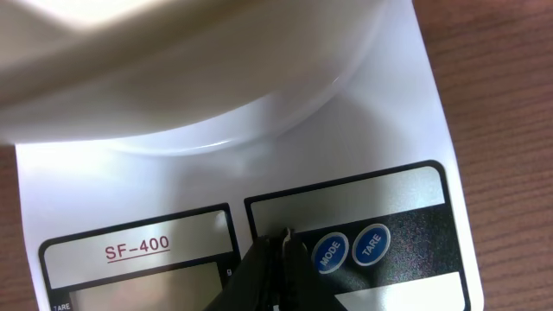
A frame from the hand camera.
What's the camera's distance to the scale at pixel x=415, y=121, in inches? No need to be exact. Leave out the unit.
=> 4
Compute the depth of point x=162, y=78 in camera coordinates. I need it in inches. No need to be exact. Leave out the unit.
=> 4
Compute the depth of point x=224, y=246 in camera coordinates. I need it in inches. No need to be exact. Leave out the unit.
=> 4
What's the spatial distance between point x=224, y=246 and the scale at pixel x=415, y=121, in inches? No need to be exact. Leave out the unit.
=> 3
